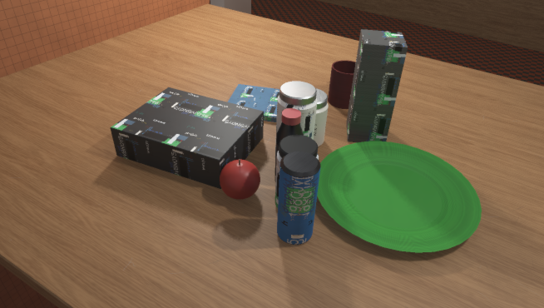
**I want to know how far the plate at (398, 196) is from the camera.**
67.1 cm.

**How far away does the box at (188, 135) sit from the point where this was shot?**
69.7 cm.

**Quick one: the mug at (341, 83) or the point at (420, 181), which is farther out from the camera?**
The mug at (341, 83).

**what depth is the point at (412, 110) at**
91.0 cm.

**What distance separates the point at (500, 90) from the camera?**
100.3 cm.

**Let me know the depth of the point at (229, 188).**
63.1 cm.

